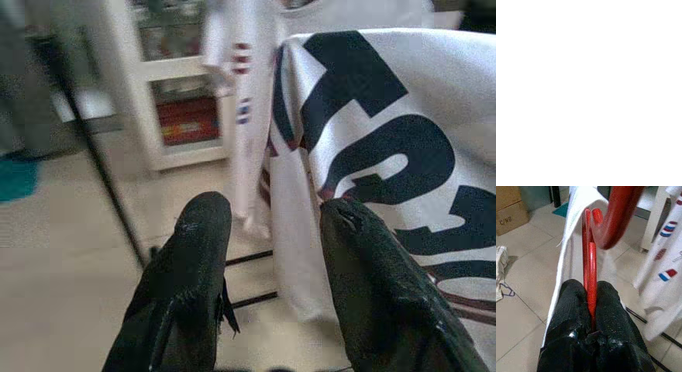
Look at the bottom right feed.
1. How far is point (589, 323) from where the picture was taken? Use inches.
2.6 inches
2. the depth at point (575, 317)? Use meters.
0.064 meters
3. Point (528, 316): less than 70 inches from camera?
yep
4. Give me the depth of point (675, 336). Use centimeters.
86.3 centimeters
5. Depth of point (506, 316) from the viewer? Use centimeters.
90.9 centimeters
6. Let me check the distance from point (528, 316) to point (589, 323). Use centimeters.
92.4 centimeters
